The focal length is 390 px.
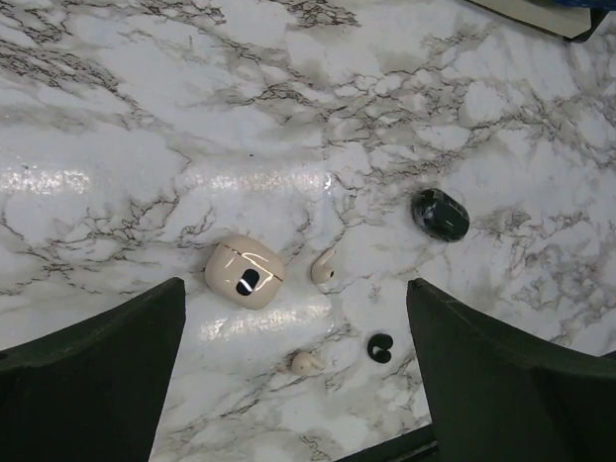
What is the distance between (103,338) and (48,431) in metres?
0.023

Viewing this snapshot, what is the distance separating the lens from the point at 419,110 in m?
0.371

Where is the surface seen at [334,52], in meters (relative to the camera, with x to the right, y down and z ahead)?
(0.022, -0.148, 0.322)

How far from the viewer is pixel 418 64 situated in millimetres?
370

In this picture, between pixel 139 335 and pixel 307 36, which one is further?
pixel 307 36

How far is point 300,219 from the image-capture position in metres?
0.309

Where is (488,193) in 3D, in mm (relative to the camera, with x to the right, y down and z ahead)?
(200, -42, 425)

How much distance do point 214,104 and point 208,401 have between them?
0.691 feet

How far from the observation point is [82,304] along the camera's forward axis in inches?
9.25

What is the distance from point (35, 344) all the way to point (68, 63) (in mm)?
208

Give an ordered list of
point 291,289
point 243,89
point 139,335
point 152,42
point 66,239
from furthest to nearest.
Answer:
point 291,289 → point 243,89 → point 152,42 → point 66,239 → point 139,335

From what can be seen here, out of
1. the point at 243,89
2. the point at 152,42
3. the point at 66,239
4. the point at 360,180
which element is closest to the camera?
the point at 66,239

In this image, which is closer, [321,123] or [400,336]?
[321,123]

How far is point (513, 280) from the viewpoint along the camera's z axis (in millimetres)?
451

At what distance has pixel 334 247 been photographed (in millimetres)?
325

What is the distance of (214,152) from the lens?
0.274 m

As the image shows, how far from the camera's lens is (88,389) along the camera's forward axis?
8.5 centimetres

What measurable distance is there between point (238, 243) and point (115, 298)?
0.275 feet

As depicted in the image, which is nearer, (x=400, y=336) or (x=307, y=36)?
(x=307, y=36)

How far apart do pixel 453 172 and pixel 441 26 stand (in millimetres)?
146

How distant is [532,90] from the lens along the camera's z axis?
0.464 metres

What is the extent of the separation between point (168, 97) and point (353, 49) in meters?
0.164

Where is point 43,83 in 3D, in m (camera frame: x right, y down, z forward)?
(-0.153, -0.085, 0.224)
